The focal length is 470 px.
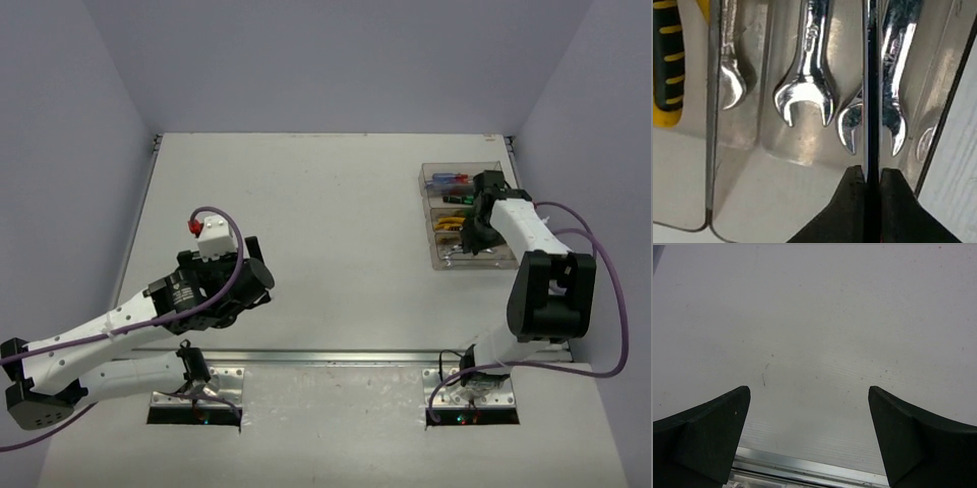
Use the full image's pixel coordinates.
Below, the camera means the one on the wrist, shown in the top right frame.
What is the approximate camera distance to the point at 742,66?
0.22 meters

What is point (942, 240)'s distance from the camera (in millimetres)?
88

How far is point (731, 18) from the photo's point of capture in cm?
21.0

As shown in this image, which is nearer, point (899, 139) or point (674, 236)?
point (899, 139)

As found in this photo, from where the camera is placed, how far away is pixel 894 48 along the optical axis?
19.8 cm

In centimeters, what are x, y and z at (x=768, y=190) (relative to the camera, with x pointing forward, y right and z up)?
(26.1, -2.5, -3.8)

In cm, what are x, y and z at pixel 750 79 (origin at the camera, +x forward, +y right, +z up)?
(22.4, -3.0, 2.0)

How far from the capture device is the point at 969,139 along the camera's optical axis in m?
0.22

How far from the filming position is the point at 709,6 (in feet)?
0.60

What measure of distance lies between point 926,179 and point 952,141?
2.7 centimetres

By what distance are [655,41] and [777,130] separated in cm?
8.0

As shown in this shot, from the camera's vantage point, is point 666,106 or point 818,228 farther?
point 666,106

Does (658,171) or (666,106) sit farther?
(658,171)

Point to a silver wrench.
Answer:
(871,3)

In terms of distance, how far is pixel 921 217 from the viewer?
0.10 metres

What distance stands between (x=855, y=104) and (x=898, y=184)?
0.300 feet

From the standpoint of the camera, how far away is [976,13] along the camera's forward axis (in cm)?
18.4

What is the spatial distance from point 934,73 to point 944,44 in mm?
15
